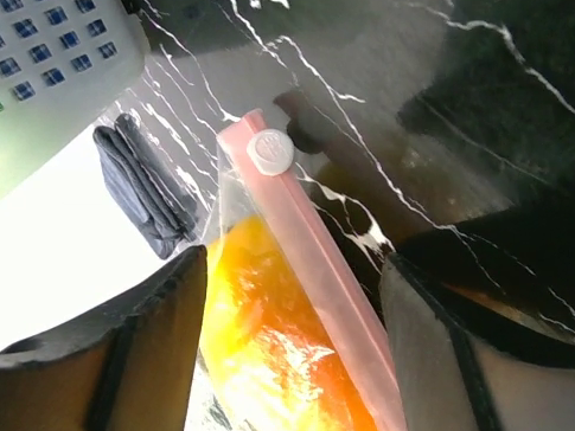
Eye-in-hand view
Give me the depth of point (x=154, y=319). 9.4 cm
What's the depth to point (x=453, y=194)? 10.6 cm
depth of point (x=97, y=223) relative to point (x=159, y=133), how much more 54.9 cm
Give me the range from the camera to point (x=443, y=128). 9.6 cm
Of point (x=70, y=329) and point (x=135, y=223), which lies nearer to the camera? point (x=70, y=329)
